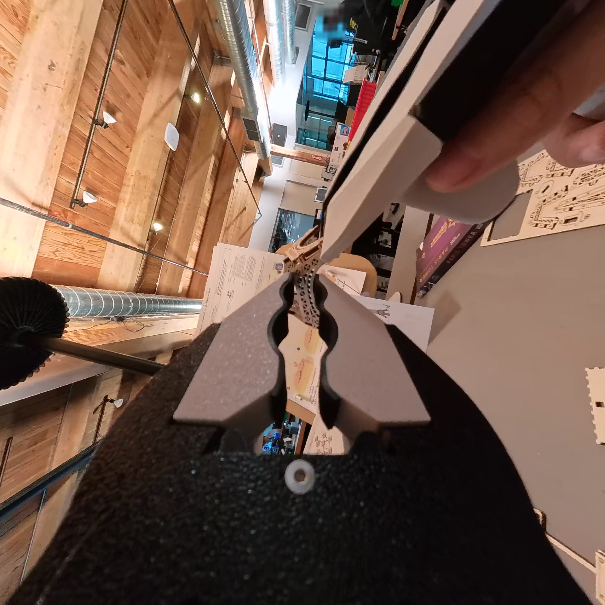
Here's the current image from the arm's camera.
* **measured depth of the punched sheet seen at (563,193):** 9 inches
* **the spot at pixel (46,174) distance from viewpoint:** 77 inches
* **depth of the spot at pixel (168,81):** 126 inches
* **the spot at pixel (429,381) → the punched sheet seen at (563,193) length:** 10 inches
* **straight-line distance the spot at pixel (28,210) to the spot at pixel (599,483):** 106 inches
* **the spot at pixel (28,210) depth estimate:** 68 inches
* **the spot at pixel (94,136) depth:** 105 inches
